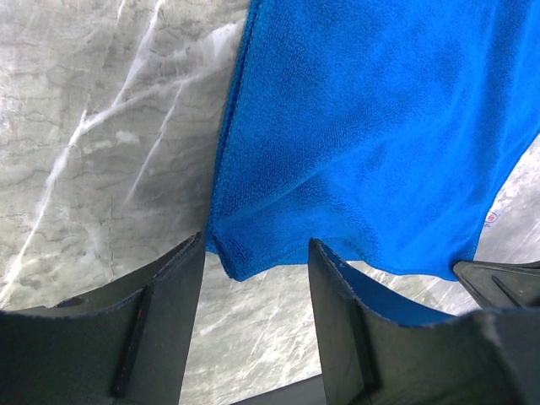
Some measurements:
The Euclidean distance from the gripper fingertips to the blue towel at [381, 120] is 10 cm.
